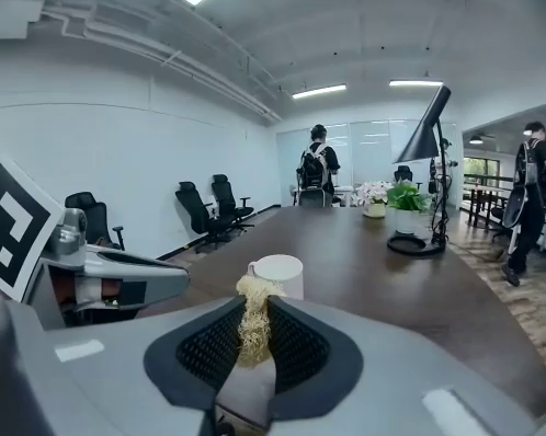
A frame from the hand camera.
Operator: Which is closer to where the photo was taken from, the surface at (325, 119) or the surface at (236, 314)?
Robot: surface at (236, 314)
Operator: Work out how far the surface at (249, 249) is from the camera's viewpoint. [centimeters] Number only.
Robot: 56.3
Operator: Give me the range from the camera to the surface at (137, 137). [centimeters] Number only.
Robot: 162.0
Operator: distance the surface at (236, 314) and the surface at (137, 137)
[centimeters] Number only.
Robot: 254.4
